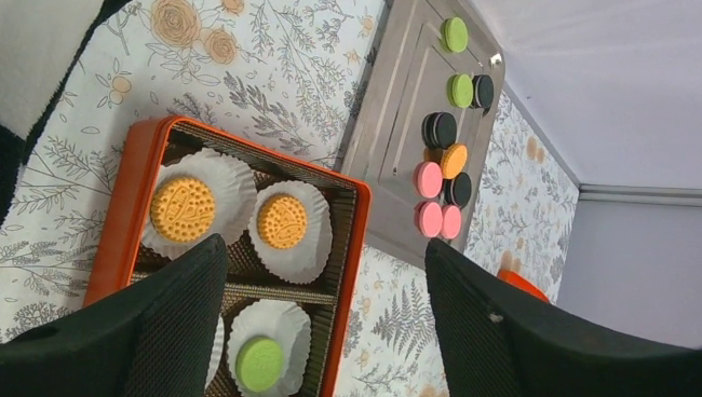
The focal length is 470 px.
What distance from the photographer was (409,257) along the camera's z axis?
22.02 inches

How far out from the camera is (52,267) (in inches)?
11.50

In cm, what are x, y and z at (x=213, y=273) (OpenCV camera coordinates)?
(-3.9, 2.1, 13.0)

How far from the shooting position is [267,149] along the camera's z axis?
13.22 inches

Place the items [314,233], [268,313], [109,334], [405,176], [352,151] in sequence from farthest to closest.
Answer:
[405,176] > [352,151] > [314,233] > [268,313] > [109,334]

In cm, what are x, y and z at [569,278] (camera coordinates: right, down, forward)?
(45.7, 16.8, 98.9)

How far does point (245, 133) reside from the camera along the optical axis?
391 millimetres

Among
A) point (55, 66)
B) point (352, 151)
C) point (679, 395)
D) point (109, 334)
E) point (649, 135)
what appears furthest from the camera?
point (649, 135)

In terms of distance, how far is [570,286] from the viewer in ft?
3.226

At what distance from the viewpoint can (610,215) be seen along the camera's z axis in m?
0.992

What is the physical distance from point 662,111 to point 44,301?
0.800 meters

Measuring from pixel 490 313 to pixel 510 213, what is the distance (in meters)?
0.704

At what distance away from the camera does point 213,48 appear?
1.191ft

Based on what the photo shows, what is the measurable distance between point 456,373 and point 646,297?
0.952 m

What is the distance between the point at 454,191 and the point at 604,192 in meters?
0.563

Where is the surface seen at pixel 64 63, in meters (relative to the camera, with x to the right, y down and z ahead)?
(-0.091, -0.043, 0.141)

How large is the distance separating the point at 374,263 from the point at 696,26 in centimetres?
45.4

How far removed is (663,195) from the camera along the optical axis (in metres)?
0.930

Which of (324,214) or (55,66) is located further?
(324,214)

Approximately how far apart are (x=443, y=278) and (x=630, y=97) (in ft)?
2.315

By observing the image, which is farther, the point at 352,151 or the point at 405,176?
the point at 405,176

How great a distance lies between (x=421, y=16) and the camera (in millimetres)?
553

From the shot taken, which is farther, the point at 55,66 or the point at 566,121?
the point at 566,121
